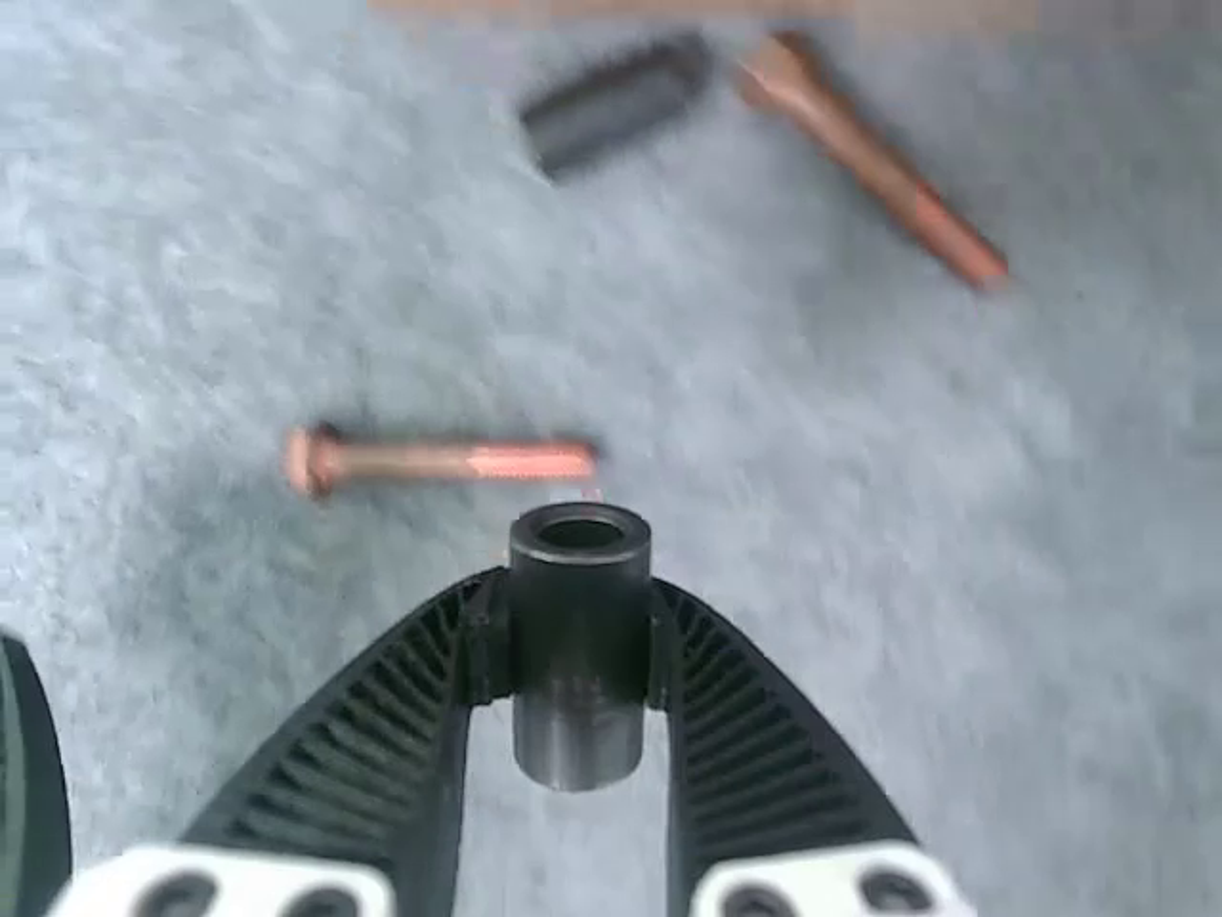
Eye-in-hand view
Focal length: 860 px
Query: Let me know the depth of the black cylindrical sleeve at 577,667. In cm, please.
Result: approximately 11.8 centimetres
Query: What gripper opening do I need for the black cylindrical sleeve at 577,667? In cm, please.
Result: approximately 1.9 centimetres
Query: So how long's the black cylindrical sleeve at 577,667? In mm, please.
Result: approximately 43 millimetres
